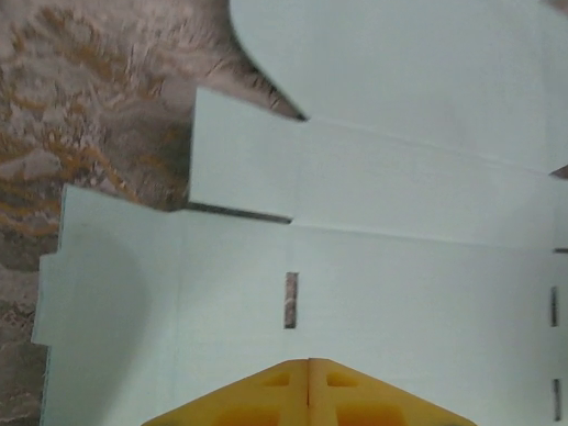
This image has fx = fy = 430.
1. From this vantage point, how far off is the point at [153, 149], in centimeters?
14.5
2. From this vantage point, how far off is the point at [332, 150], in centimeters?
17.2
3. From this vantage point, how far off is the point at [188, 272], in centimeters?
14.4
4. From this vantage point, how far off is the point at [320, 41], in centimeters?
17.6
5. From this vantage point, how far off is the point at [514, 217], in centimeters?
20.8
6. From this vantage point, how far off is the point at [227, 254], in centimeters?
15.0
